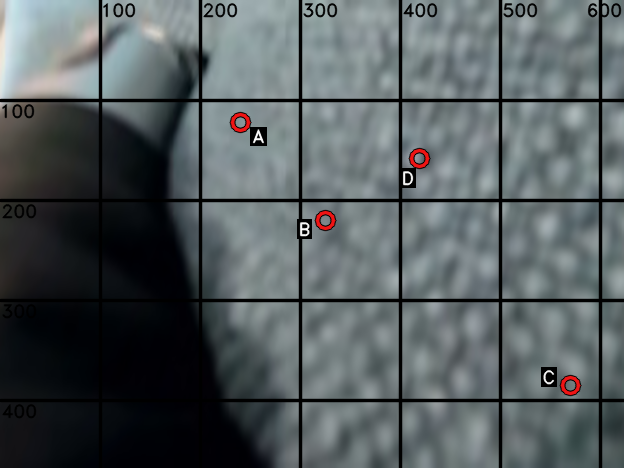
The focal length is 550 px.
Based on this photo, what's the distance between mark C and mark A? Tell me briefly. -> Just about 5.3 cm.
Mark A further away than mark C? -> Yep.
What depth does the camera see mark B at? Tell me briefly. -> Somewhere near 6.9 cm.
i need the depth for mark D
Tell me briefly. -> 6.4 cm.
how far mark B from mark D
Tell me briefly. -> About 1.4 cm, straight-line.
